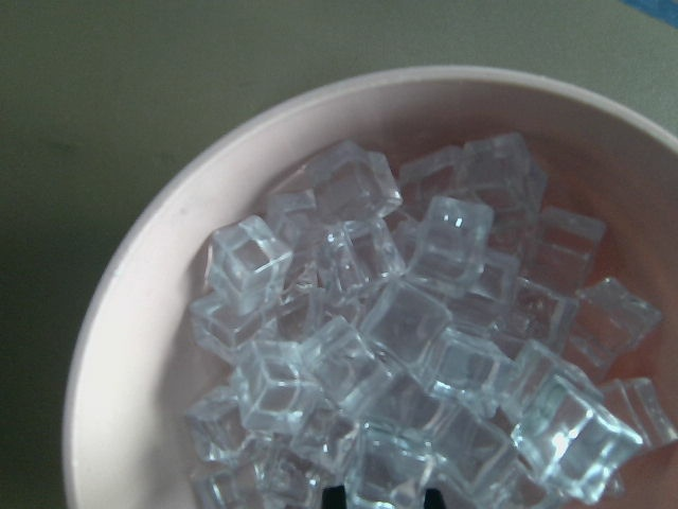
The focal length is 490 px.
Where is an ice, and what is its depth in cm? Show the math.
Location: (250, 262)
Endpoints: (215, 231), (278, 296)
Span in the image = √((278 - 215)² + (296 - 231)²) = 91 px
Real span ≈ 3.1 cm
Distance = focal length × real span / span in the image = 490 × 3.1 / 91 = 16.7 cm
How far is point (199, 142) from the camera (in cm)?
22.5
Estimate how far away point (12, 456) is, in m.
0.229
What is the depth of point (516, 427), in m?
0.155
